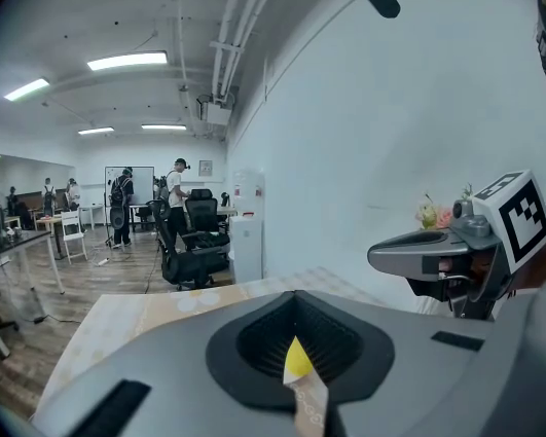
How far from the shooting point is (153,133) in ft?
9.509

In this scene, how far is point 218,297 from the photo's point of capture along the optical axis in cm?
47.8

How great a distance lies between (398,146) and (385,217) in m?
0.217

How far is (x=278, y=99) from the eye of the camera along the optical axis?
94.5cm

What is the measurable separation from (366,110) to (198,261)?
4.715ft

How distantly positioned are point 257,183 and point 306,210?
763 millimetres

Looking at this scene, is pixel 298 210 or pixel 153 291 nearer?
pixel 298 210

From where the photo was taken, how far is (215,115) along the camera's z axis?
2.327 meters

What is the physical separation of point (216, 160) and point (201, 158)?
0.389 meters

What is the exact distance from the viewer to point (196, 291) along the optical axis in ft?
1.650

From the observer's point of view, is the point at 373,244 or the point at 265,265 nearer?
the point at 373,244

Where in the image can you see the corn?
(295, 361)

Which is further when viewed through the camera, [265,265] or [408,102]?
[265,265]

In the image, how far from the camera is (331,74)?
499 mm

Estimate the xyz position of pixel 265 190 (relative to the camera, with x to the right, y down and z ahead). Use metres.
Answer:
(-0.060, -0.225, 1.244)

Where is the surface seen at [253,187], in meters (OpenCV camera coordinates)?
(-0.181, -0.282, 1.401)

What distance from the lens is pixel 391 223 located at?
1.257ft

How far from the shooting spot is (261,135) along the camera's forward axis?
1.259 meters
